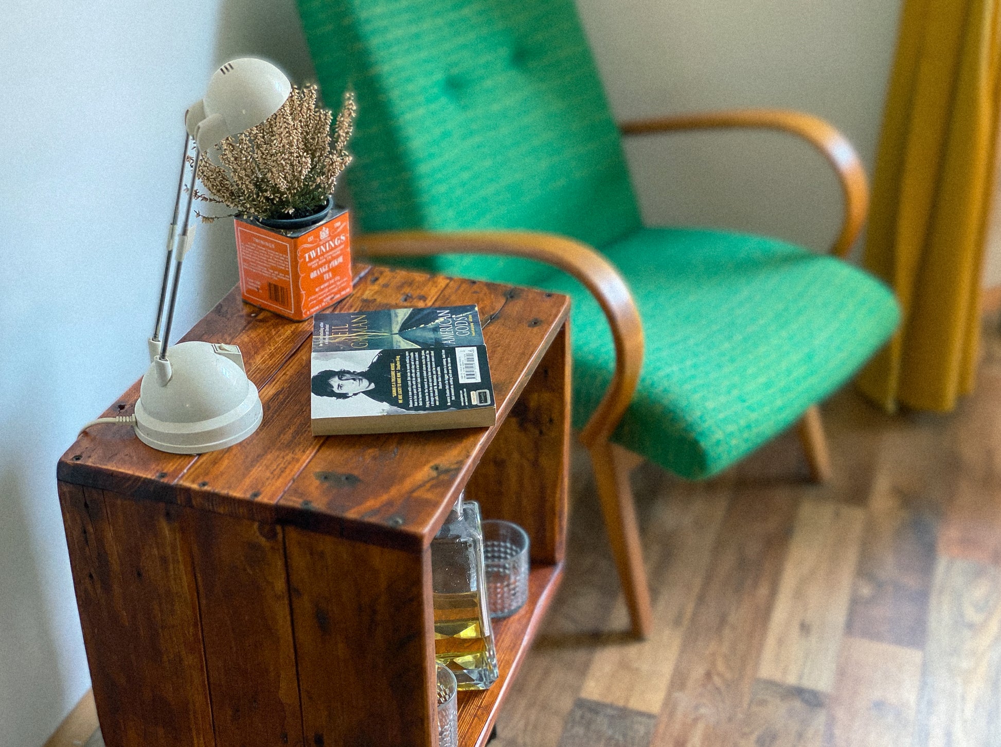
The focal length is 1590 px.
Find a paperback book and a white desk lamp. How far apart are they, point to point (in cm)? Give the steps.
Paperback book: pixel (400, 371), depth ~ 153.5 cm
White desk lamp: pixel (203, 369), depth ~ 145.8 cm
Gap across the image ~ 17.6 cm
Depth gap = 153.5 - 145.8 = 7.7 cm
Distance = sqrt(gap across the image**2 + depth gap**2) = sqrt(17.6**2 + 7.7**2) = 19.2 cm
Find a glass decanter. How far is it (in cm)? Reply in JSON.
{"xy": [462, 600], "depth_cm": 167.3}
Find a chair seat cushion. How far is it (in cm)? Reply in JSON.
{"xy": [726, 340], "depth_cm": 197.5}
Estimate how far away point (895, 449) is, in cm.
245.8
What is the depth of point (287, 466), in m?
1.45
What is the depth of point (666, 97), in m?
2.56
